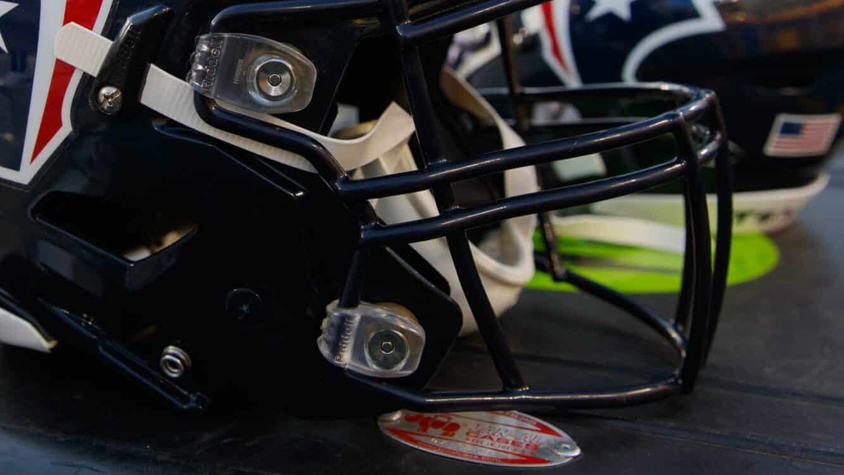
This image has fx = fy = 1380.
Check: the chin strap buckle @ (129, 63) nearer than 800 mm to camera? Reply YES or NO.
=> YES.
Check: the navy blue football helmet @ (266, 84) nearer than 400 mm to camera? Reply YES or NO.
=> NO.
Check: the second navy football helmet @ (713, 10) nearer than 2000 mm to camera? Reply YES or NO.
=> YES.
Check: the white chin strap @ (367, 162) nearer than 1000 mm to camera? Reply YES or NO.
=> YES.
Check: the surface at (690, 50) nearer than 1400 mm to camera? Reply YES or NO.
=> YES.
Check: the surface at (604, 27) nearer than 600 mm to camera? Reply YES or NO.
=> NO.
